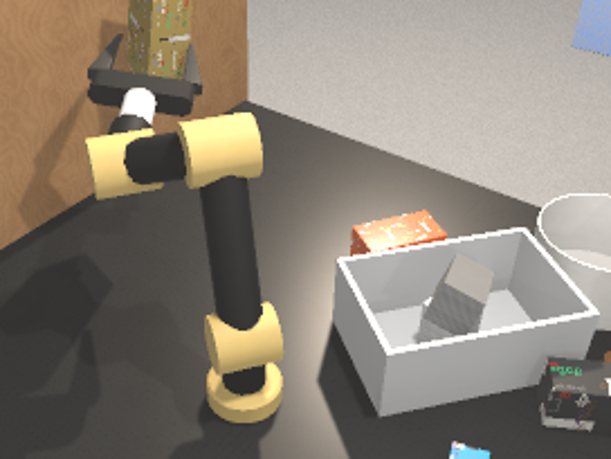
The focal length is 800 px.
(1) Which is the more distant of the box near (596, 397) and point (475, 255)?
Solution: point (475, 255)
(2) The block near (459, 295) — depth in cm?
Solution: 106.9 cm
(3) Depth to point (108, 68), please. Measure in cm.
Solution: 116.4 cm
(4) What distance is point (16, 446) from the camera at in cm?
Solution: 102.1 cm
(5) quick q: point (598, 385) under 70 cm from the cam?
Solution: no
